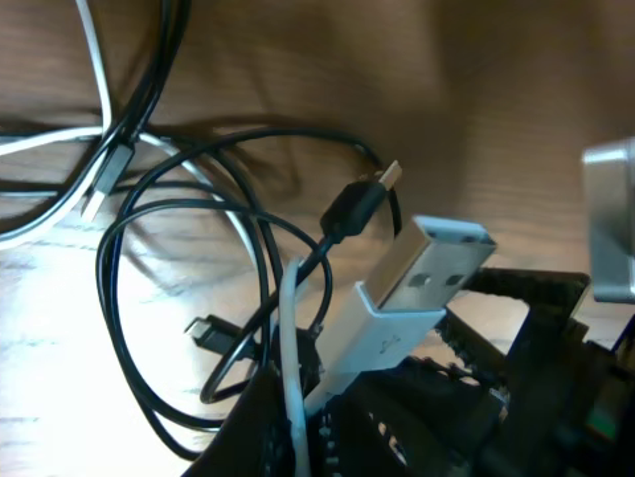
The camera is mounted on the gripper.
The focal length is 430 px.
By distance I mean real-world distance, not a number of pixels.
The segment joining the point at (506, 114) and the point at (121, 249) has a length of 217 mm.
Comparing the point at (78, 451) and the point at (601, 180), the smaller distance from the camera belongs to the point at (601, 180).
The distance from the camera to the point at (225, 277) is 211 mm.
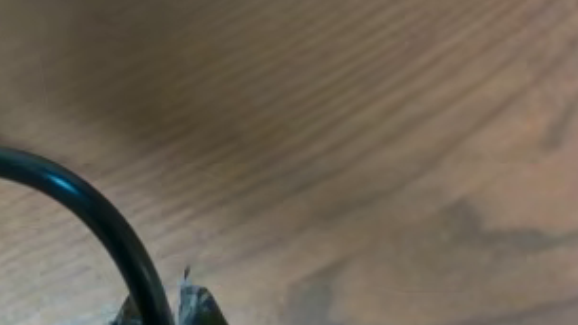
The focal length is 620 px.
The segment joining the point at (286, 42) and the point at (428, 86) has a length of 63 mm.
The distance from the camera to the point at (80, 120) is 241 mm.
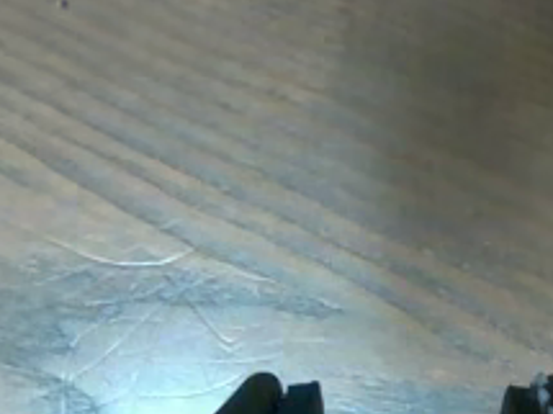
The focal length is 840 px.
The segment joining the point at (183, 307) and the point at (232, 279) has a length of 15 mm.
The distance from the camera to the point at (420, 294) is 230 mm.
